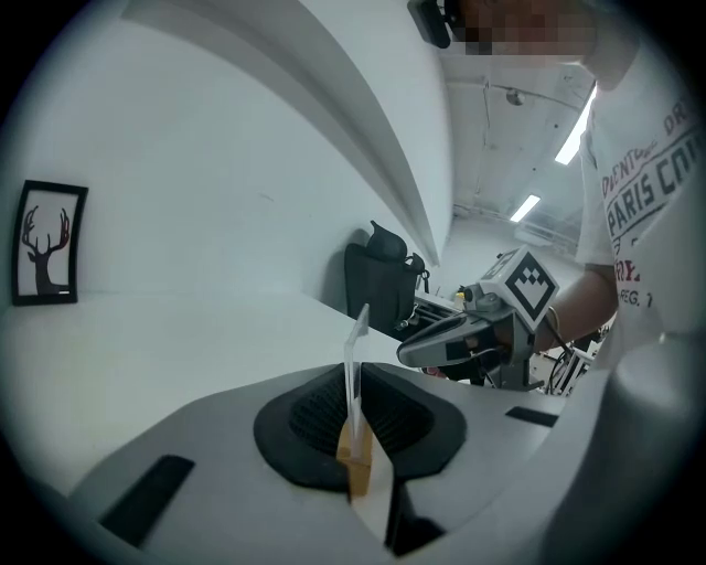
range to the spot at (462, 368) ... 16.9 centimeters
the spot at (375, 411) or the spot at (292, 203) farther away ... the spot at (292, 203)
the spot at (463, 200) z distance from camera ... 300.3 centimeters
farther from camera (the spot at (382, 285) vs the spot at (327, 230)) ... the spot at (382, 285)
